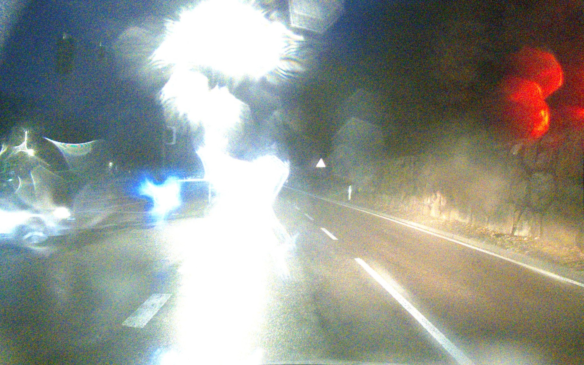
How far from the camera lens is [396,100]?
39.3 meters

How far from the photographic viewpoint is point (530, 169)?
476 inches

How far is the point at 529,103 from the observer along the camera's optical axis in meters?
19.4

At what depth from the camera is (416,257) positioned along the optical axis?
990 centimetres

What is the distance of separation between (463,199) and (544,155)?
4.58 m

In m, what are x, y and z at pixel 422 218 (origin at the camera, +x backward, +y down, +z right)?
(-17.64, 1.33, 4.53)

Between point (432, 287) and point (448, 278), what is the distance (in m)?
0.64

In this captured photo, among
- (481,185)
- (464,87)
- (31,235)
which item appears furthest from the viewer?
(464,87)

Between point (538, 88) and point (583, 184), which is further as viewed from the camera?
point (538, 88)

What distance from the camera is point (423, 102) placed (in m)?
30.5

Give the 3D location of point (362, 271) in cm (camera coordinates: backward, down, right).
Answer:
(-826, 147, 111)

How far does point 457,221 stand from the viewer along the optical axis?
1543 centimetres

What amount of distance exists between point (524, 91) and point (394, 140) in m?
17.3

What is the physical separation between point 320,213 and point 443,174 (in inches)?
1098

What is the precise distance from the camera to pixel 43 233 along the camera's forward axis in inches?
437

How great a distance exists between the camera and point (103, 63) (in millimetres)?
18994

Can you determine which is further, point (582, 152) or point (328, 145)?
point (328, 145)

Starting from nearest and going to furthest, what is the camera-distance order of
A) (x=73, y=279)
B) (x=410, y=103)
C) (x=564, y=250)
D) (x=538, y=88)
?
(x=73, y=279), (x=564, y=250), (x=538, y=88), (x=410, y=103)

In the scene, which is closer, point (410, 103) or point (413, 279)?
point (413, 279)

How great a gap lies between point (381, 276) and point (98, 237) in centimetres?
807

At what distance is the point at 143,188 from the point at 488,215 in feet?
39.8

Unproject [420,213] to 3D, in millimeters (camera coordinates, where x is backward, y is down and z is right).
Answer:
(-18892, 1267, 4767)

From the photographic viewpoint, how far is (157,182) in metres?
18.7
